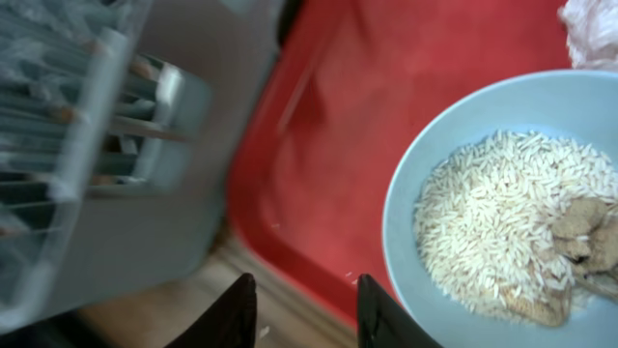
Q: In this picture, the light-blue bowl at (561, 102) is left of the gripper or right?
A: Right
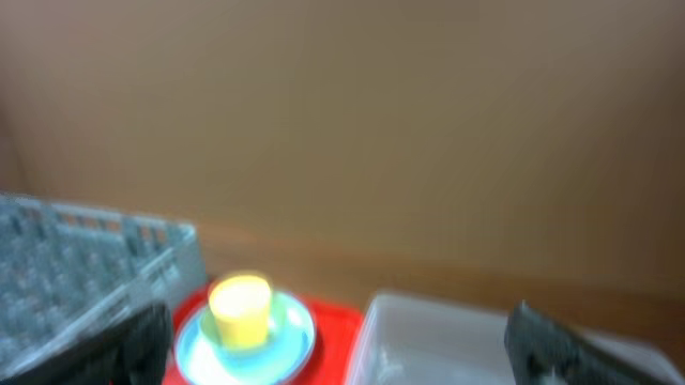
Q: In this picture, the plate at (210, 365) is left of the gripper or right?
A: Left
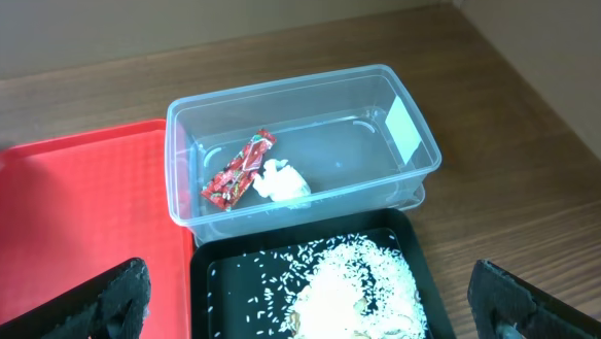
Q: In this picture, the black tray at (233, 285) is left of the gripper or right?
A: Left
